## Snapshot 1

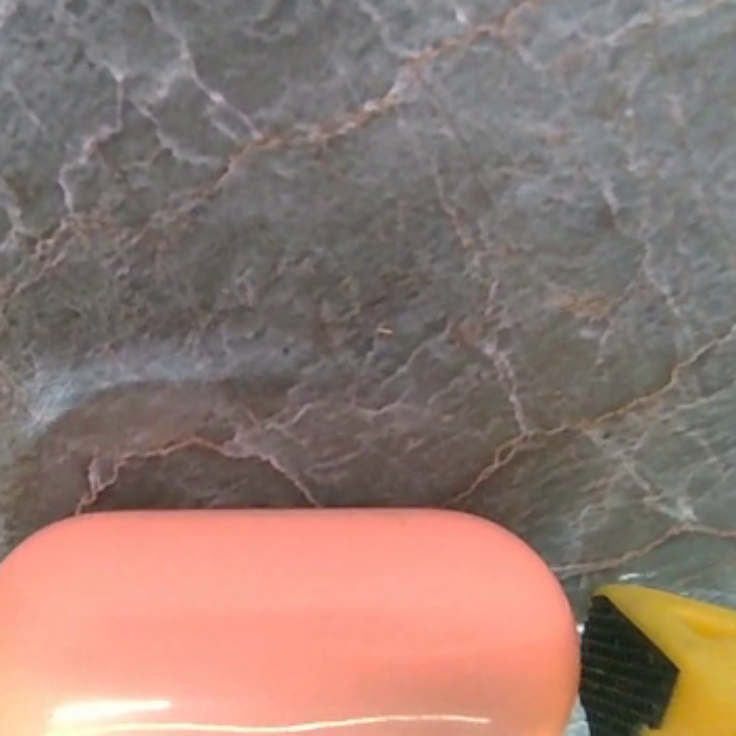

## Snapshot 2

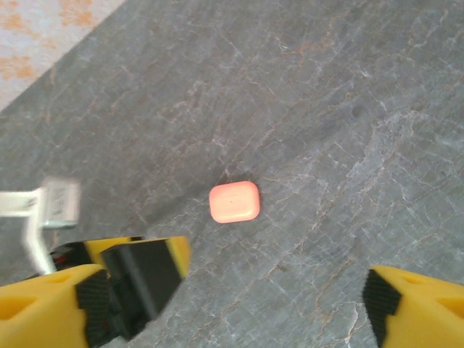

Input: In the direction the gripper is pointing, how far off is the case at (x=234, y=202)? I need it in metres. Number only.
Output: 0.205
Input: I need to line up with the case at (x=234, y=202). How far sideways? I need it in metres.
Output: left 0.001
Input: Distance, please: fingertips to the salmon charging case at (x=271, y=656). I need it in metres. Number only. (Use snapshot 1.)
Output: 0.024
